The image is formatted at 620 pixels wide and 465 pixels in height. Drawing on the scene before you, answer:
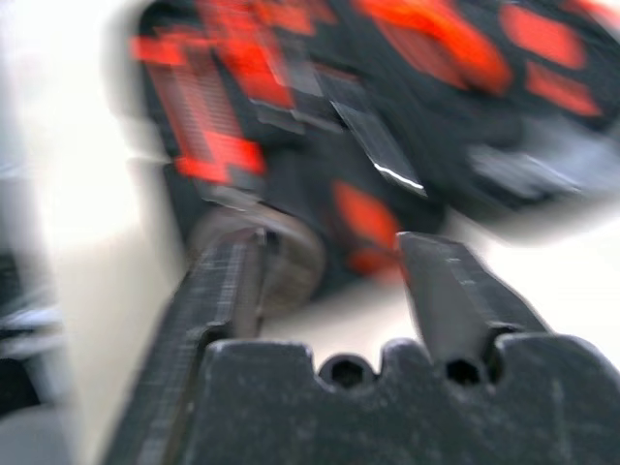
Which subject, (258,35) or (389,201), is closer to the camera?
(389,201)

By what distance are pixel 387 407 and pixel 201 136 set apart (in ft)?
0.614

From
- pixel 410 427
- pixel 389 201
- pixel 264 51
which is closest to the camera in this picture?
pixel 410 427

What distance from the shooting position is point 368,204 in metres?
0.189

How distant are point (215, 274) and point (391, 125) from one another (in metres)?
0.165

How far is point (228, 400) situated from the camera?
52 mm

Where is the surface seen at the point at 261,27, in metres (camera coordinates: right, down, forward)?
(-0.029, -0.129, 0.243)

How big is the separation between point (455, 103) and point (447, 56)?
37 mm

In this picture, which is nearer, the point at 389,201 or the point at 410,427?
the point at 410,427

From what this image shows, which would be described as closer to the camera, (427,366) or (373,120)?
(427,366)

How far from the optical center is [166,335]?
64mm

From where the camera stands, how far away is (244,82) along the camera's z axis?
22.4cm

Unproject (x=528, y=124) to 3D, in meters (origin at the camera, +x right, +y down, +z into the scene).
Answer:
(0.120, -0.058, 0.207)

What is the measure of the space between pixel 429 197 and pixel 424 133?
0.035 m

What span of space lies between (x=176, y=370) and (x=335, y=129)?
0.555 feet

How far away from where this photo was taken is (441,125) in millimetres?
206

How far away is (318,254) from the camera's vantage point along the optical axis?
180 mm

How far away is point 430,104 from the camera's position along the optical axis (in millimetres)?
213

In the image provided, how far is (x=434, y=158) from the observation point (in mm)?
196

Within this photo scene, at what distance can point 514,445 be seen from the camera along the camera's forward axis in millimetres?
46

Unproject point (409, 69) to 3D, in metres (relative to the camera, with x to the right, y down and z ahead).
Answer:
(0.060, -0.094, 0.224)

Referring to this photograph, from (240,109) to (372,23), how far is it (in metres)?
0.103

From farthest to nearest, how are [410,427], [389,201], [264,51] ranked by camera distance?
[264,51] → [389,201] → [410,427]
